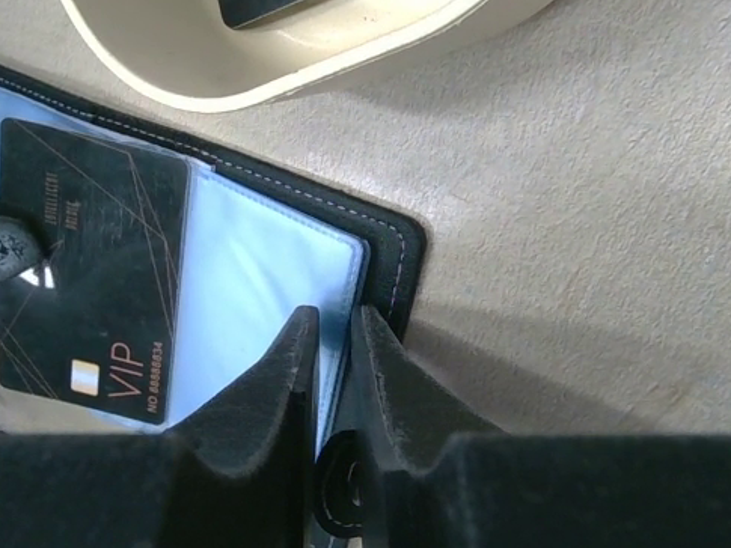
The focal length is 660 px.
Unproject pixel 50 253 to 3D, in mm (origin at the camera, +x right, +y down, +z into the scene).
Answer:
(-95, -6, 192)

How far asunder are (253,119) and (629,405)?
104mm

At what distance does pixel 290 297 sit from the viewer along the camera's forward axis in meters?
0.160

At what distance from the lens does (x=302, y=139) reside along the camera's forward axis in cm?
15.0

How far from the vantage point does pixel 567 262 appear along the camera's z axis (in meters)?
0.128

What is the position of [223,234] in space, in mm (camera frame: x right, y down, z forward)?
(-36, -10, 165)

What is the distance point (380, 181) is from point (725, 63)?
0.068 meters

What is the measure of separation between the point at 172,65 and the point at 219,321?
7.6cm

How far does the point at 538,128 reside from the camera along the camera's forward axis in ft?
0.404

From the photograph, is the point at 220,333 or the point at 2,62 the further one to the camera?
the point at 2,62

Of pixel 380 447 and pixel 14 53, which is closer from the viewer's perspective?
pixel 380 447

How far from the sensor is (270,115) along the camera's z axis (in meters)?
0.152

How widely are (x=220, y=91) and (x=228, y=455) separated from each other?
0.068 m

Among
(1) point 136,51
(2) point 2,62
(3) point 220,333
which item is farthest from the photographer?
(2) point 2,62

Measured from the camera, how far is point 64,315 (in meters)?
0.199

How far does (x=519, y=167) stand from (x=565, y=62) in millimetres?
21

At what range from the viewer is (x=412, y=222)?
142 mm

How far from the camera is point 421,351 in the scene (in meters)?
0.152

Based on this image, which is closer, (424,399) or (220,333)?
(424,399)

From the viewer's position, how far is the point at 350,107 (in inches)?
5.56

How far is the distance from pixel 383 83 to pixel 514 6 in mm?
46

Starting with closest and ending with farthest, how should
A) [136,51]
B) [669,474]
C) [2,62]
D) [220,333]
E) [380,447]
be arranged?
[669,474]
[380,447]
[136,51]
[220,333]
[2,62]

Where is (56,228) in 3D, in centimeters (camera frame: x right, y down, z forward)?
(-9.1, -1.4, 18.8)
